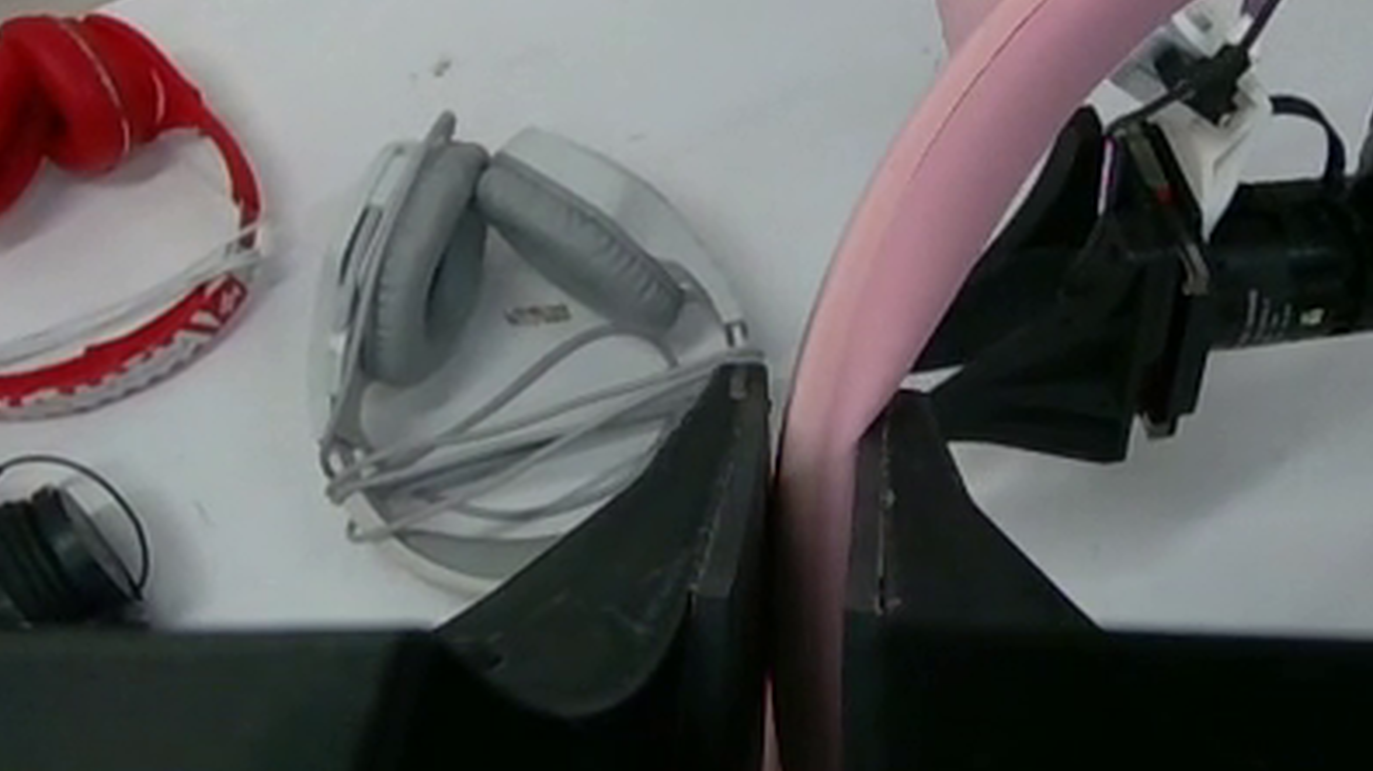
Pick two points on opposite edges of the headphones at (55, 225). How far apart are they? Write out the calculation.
Real size ≈ 19.1 cm
Opposite edges: (55, 19), (55, 415)
Size in the image = 415 − 19 = 396 px
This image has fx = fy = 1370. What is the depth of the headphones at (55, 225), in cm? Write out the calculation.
Depth = focal length × real size ÷ size in the image = 1370 × 19.1 ÷ 396 = 66.1 cm
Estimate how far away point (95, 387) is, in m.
0.62
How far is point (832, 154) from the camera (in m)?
0.73
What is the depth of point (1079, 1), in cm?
12.6
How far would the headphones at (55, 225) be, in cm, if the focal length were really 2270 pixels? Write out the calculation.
Depth = focal length × real size ÷ size in the image = 2270 × 19.1 ÷ 396 = 109.5 cm
